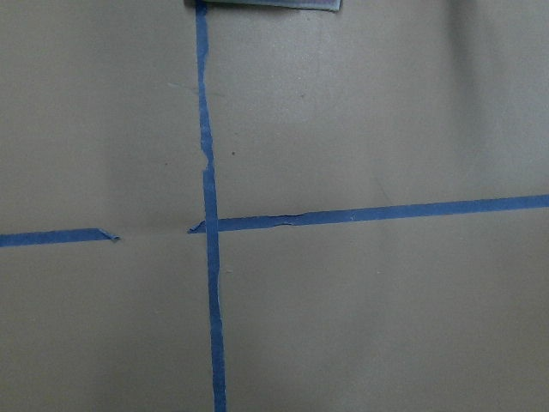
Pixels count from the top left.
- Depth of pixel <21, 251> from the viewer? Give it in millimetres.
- 315 millimetres
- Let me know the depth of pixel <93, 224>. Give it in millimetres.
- 318 millimetres
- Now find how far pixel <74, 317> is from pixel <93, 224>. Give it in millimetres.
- 74 millimetres
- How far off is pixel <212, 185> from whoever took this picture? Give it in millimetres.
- 321 millimetres
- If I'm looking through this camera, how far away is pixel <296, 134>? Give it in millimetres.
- 326 millimetres
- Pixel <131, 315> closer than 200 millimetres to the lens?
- no
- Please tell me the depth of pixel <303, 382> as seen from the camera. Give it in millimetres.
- 308 millimetres
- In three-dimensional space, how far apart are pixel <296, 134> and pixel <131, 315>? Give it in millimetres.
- 195 millimetres
